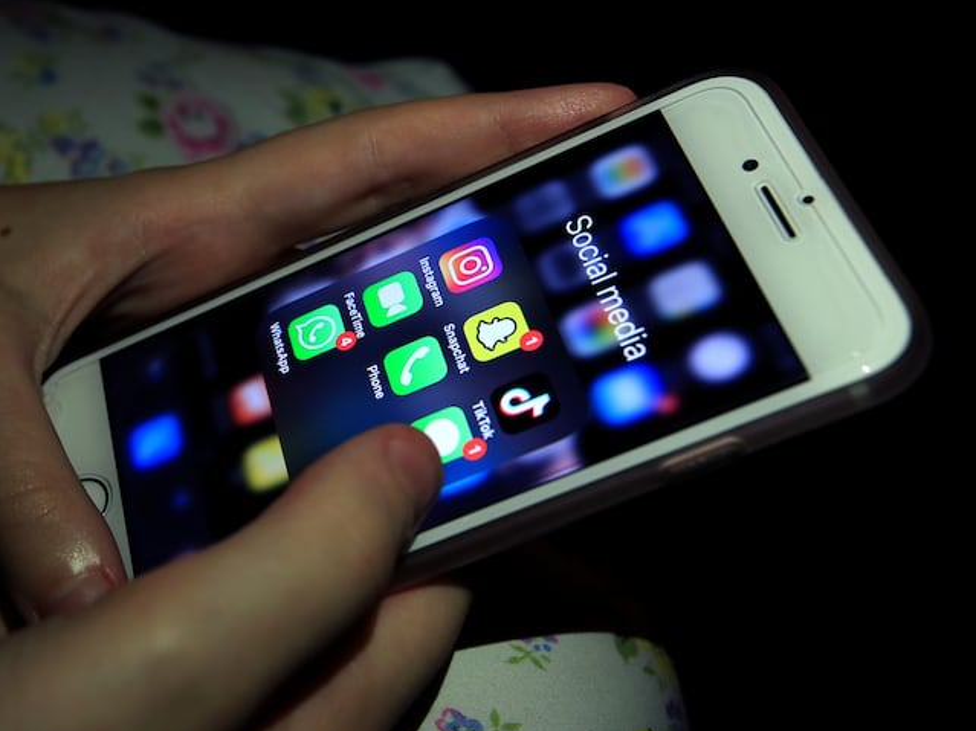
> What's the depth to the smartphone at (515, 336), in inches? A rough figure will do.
7 inches
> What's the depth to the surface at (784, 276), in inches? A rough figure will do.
7 inches
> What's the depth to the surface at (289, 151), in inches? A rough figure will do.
9 inches
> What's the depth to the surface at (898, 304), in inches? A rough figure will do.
7 inches
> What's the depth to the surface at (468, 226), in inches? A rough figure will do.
8 inches
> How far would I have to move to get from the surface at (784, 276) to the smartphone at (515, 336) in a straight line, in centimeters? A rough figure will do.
4 centimeters
